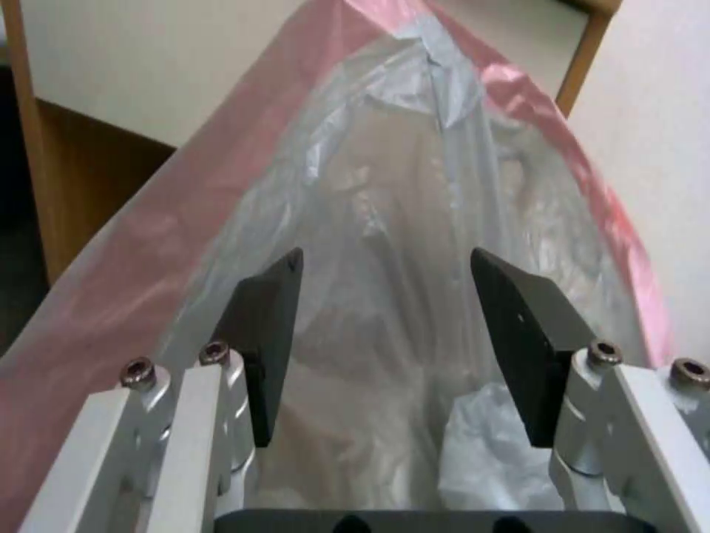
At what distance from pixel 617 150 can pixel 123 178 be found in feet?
2.35

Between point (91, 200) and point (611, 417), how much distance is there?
42.0 centimetres

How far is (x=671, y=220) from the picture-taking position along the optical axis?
63.2 cm

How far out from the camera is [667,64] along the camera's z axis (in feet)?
1.75

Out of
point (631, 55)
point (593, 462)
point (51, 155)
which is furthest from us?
point (631, 55)

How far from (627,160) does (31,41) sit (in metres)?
0.76

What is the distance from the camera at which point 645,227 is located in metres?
0.64

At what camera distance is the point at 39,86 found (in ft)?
0.85

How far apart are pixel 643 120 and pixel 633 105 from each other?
0.091ft

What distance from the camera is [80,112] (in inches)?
10.54

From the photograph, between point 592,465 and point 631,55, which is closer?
point 592,465

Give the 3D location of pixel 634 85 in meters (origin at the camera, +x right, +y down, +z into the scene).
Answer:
(0.429, -0.206, 0.546)

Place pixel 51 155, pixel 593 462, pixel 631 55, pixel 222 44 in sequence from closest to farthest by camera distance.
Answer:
pixel 593 462 < pixel 222 44 < pixel 51 155 < pixel 631 55

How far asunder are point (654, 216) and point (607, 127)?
0.559 feet

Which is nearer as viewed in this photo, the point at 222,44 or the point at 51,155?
the point at 222,44

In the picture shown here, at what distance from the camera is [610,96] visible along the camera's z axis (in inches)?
21.84

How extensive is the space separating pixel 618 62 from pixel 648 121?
0.10m

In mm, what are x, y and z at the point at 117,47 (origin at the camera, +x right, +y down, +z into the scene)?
(-161, -111, 243)

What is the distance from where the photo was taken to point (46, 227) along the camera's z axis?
0.31 meters

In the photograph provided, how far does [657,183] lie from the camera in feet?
1.99

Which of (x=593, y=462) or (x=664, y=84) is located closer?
(x=593, y=462)

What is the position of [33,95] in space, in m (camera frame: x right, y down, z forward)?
(-0.236, -0.093, 0.263)

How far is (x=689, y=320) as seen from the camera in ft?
2.35
